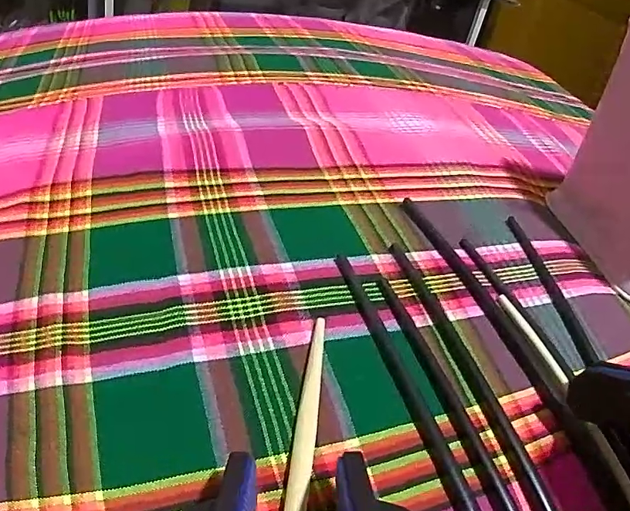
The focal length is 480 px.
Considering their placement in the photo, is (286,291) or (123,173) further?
(123,173)

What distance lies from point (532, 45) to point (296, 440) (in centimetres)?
172.5

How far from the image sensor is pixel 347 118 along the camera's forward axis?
0.299m

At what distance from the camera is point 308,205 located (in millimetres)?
222

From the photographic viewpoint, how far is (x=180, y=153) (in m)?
0.233

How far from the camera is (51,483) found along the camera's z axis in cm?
10.8

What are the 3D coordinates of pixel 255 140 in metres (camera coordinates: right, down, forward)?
(-0.032, -0.064, 0.256)

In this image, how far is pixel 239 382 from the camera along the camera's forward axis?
5.76 inches

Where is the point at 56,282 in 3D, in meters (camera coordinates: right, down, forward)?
(-0.097, 0.007, 0.161)

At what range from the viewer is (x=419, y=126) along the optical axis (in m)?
0.312

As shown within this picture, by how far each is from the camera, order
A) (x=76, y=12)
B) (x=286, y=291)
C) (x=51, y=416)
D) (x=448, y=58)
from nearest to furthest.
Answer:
(x=51, y=416), (x=286, y=291), (x=448, y=58), (x=76, y=12)

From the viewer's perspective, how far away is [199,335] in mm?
156

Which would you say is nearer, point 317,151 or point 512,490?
point 512,490

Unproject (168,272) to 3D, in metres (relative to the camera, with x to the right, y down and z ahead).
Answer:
(-0.055, 0.005, 0.174)

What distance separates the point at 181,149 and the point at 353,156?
0.094 metres

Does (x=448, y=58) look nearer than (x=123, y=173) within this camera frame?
No

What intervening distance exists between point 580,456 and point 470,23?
1.418 m

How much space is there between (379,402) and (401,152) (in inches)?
6.71

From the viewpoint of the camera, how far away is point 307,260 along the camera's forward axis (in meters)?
0.194

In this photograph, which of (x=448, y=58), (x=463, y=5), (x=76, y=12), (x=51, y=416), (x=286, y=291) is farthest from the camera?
(x=463, y=5)

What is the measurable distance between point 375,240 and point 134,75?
0.722ft

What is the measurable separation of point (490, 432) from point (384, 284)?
0.072 metres

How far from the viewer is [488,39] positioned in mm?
1389
